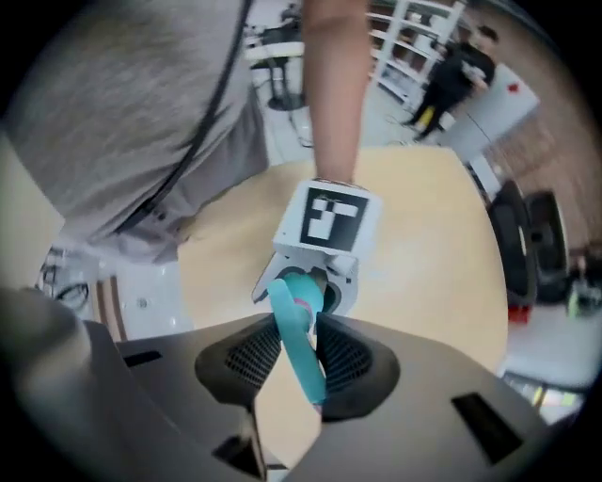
From the lens, pixel (381,171) is about 32.7 cm away.
Measured from the camera, pixel (210,272) is 29.7 cm away.
The depth of pixel (239,213) is 32.0 cm.
